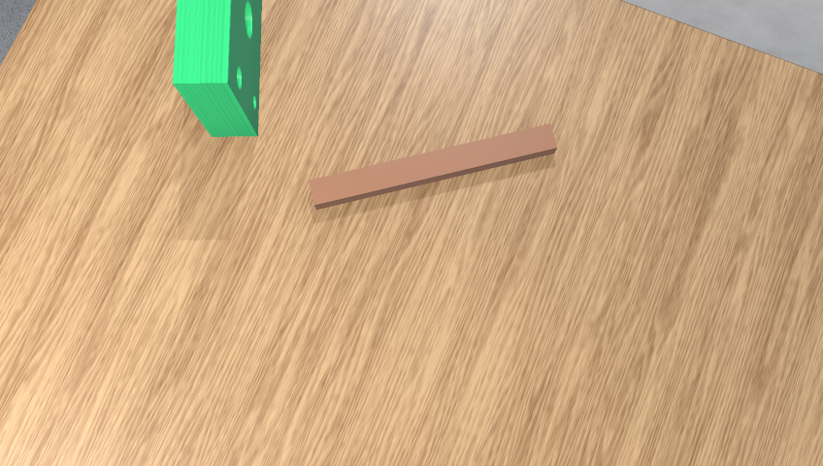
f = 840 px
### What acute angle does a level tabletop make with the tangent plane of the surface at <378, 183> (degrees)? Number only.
0

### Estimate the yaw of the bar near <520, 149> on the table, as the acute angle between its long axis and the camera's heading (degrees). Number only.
78

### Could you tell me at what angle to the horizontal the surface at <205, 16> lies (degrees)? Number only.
0

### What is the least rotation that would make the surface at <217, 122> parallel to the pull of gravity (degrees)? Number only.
0

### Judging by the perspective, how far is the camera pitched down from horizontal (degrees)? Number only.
77

